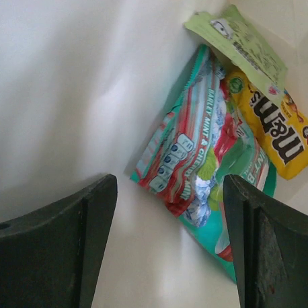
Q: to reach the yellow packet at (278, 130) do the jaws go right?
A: Yes.
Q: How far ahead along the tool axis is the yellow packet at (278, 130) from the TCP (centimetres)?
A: 8.0cm.
